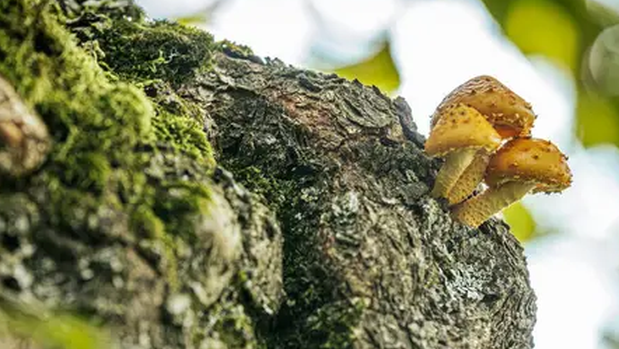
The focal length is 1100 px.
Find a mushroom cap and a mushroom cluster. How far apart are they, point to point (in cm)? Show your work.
Mushroom cap: pixel (492, 105), depth ≈ 56.8 cm
Mushroom cluster: pixel (490, 152), depth ≈ 57.3 cm
Gap in the image plane ≈ 2.3 cm
Depth gap = 57.3 - 56.8 = 0.5 cm
Straight-line distance = sqrt(gap in the image plane^2 + depth gap^2) = sqrt(2.3^2 + 0.5^2) = 2.4 cm
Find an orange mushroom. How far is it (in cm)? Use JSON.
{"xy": [496, 117], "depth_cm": 57.3}
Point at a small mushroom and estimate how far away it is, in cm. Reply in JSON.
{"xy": [516, 178], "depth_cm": 57.5}
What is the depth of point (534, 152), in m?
0.569
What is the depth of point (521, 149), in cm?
57.2
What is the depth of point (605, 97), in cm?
34.4
